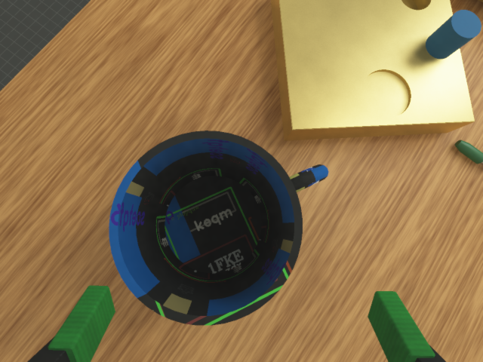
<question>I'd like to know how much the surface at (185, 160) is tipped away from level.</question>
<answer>Approximately 88°.</answer>
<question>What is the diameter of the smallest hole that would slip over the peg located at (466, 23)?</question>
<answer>Approximately 0.023 m.</answer>
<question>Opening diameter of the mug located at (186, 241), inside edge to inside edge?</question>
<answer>Approximately 0.086 m.</answer>
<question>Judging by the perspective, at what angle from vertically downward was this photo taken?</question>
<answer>Approximately 10°.</answer>
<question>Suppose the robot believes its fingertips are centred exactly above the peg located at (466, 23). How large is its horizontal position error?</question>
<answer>Approximately 0.245 m.</answer>
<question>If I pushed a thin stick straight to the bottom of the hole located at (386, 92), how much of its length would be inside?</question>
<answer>Approximately 0.003 m.</answer>
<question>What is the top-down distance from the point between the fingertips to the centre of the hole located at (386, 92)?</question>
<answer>Approximately 0.180 m.</answer>
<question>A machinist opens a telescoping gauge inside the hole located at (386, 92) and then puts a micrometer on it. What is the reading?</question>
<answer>Approximately 0.041 m.</answer>
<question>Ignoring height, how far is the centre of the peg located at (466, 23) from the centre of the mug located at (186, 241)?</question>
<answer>Approximately 0.237 m.</answer>
